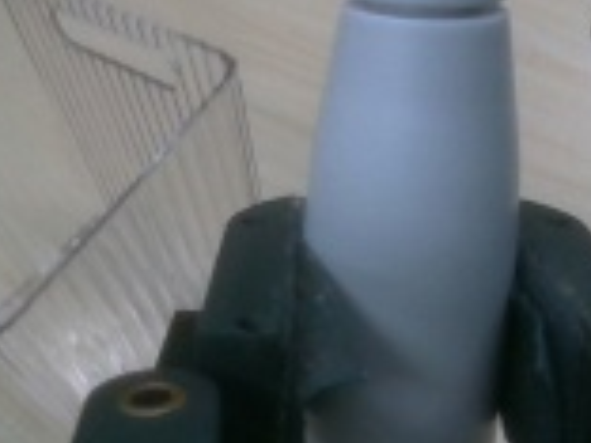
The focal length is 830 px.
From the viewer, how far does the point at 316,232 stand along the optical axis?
0.293ft

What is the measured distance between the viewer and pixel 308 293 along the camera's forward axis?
90 millimetres

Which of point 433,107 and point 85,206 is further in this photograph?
point 85,206

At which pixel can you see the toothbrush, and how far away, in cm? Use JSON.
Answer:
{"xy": [411, 168], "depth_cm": 8.2}

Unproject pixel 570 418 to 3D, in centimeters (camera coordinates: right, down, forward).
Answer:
(2.6, 1.8, 7.6)

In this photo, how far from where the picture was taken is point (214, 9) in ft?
1.368

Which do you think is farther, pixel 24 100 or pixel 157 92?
pixel 24 100

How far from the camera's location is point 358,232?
8.5cm

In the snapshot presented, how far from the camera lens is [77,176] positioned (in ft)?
1.008

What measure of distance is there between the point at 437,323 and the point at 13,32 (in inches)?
8.73

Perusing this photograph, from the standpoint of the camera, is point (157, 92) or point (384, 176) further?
point (157, 92)

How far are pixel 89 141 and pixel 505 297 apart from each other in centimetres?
22.5

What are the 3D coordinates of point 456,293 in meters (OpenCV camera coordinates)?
(0.017, 0.007, 0.085)

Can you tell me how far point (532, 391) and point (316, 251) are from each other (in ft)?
0.088

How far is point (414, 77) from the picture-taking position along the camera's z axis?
0.080 meters

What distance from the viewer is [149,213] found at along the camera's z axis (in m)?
0.198

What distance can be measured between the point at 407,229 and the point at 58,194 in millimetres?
245

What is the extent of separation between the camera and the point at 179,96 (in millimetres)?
236
